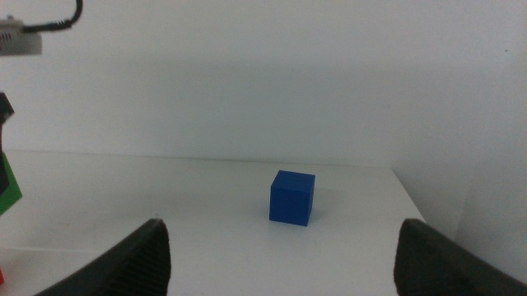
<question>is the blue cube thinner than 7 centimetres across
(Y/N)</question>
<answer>Y.</answer>
